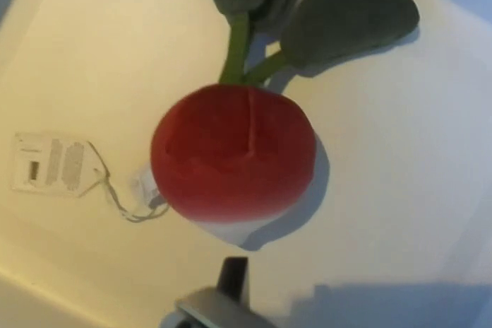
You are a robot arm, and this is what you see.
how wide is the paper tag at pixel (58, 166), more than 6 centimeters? nope
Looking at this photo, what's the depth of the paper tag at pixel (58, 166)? about 29.8 centimeters
